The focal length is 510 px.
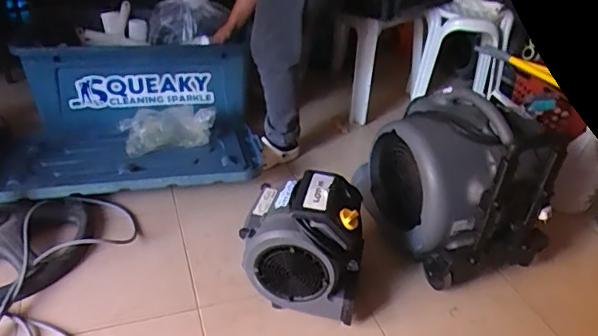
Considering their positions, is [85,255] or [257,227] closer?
[257,227]

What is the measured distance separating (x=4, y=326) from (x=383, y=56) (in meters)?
1.98

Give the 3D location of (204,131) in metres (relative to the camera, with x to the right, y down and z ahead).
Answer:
(-0.316, -0.122, 1.709)

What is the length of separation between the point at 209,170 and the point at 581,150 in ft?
3.74

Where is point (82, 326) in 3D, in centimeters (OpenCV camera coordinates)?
(-49.4, 36.1, 116.9)

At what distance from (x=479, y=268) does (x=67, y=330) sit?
3.249 ft

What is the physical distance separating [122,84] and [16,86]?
0.48 metres

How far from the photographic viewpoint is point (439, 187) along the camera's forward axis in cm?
121.7

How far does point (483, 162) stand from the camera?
122.7cm

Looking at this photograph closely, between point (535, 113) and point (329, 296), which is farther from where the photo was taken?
point (535, 113)

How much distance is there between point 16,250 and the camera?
130.6 cm

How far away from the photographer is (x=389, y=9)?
1853 millimetres

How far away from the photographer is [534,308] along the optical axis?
123.0 cm

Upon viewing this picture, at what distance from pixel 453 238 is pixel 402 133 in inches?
11.15

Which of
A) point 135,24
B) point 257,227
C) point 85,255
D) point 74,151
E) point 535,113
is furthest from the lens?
point 135,24

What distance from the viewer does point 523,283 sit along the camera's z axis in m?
1.29

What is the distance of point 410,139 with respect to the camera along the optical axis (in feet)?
4.12

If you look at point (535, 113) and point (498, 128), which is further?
point (535, 113)

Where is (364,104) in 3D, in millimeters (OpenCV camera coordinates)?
(266, -259, 2073)

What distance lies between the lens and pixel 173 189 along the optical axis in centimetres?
155.2

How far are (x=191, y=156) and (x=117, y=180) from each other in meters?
0.25

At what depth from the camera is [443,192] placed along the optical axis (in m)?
1.22

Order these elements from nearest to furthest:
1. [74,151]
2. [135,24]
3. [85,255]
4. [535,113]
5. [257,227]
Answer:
[257,227], [85,255], [535,113], [74,151], [135,24]
